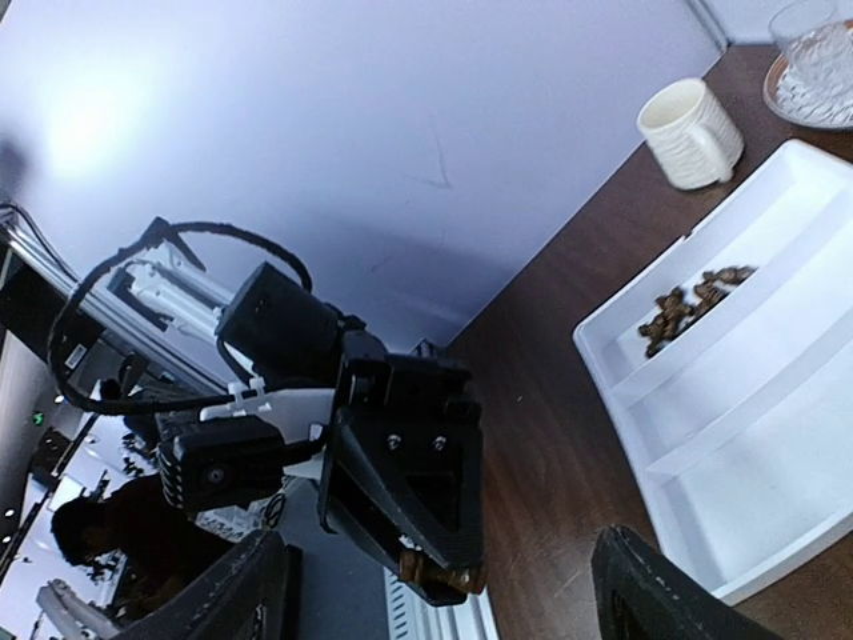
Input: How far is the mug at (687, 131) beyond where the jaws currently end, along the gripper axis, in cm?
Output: 35.3
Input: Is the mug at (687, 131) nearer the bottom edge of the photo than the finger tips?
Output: no
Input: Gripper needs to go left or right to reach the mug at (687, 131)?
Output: right
